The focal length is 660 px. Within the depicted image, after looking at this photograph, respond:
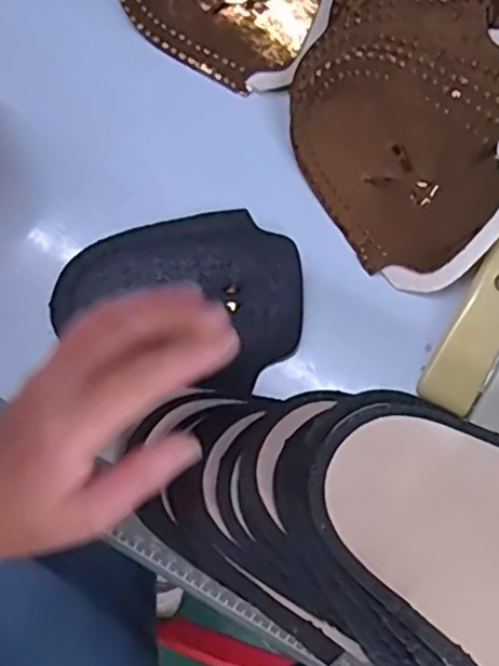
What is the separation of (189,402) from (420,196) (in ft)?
0.53

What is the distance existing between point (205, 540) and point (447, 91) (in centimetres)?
25.3

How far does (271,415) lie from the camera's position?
0.31 metres

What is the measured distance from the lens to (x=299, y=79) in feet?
1.24

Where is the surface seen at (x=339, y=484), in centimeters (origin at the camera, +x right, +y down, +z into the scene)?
(3.8, 6.4, 27.3)

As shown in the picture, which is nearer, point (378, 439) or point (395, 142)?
point (378, 439)

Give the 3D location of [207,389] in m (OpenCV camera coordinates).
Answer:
(-0.021, 0.030, 0.340)

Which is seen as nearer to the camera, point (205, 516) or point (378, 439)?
point (378, 439)

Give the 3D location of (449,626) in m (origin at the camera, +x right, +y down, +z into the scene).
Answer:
(0.082, 0.120, 0.256)

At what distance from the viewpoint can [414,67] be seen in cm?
34.2

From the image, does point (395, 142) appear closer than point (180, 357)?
No

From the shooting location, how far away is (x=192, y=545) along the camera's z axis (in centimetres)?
31.1

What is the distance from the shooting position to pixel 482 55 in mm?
331

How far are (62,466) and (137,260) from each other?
0.14 meters

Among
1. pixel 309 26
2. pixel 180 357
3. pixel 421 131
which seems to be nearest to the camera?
pixel 180 357

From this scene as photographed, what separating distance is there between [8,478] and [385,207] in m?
0.23

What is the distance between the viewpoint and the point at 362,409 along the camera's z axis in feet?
0.94

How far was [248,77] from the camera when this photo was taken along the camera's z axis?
0.40 metres

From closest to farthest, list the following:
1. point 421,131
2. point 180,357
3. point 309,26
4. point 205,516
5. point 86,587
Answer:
point 180,357 → point 205,516 → point 421,131 → point 309,26 → point 86,587

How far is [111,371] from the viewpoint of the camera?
275mm

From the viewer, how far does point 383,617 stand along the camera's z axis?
26.0 cm

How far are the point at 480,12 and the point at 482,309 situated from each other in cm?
14.8

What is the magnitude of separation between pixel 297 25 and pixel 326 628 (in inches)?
12.99
